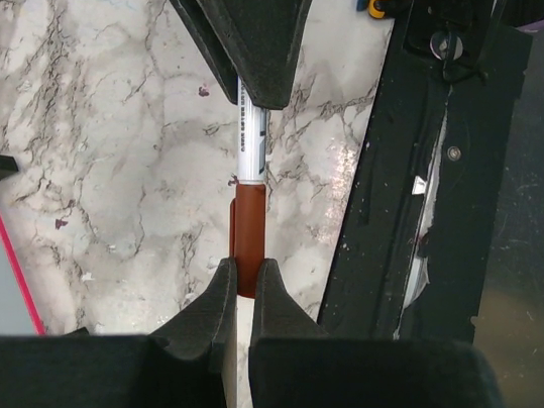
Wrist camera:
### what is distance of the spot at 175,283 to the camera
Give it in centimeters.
about 29.7cm

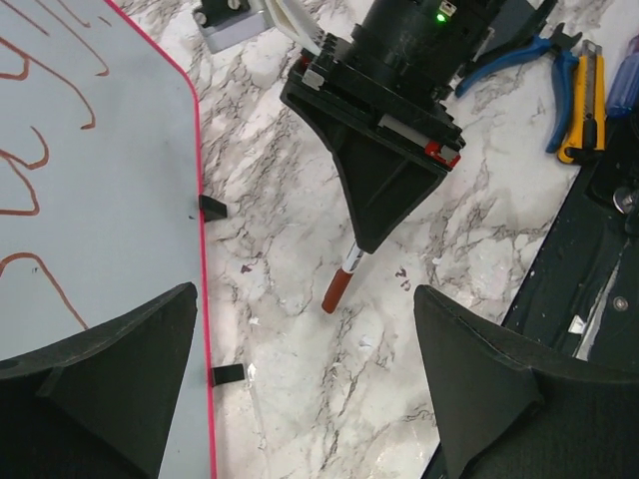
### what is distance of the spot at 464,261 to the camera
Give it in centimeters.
about 34.5cm

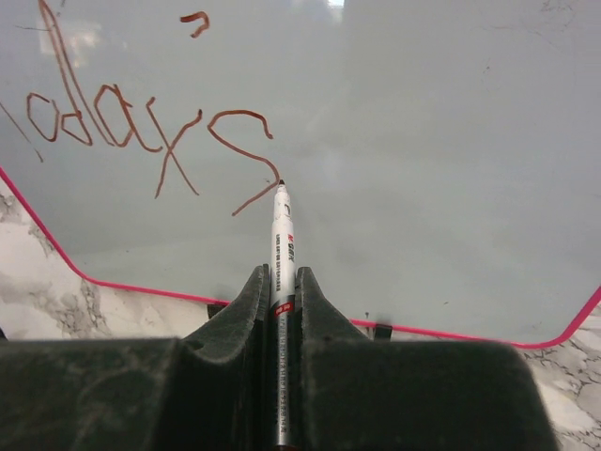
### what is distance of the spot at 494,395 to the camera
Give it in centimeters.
about 3.1cm

